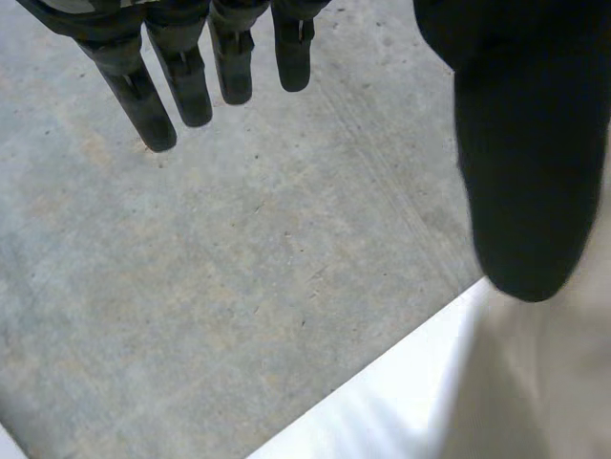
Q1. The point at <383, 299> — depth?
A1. approximately 0.519 m

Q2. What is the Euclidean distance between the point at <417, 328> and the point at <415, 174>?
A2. approximately 0.215 m

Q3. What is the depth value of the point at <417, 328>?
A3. approximately 0.518 m

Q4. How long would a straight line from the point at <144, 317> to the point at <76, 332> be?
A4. approximately 0.083 m

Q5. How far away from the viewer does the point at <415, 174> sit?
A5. approximately 0.529 m

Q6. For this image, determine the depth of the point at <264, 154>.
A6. approximately 0.498 m

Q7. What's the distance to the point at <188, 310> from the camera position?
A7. approximately 0.482 m

